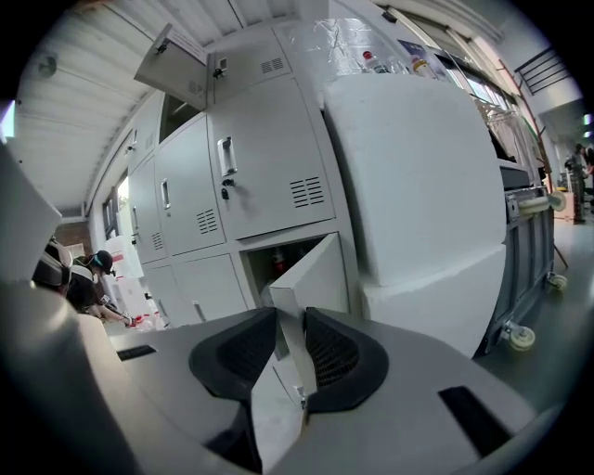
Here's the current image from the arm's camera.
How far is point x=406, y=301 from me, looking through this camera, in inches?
Around 9.2 in
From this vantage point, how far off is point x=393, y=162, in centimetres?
Around 22.9 cm
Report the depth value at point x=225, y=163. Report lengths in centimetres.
Around 31.6 cm
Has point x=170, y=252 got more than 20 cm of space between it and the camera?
Yes
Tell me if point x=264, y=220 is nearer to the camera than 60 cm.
Yes
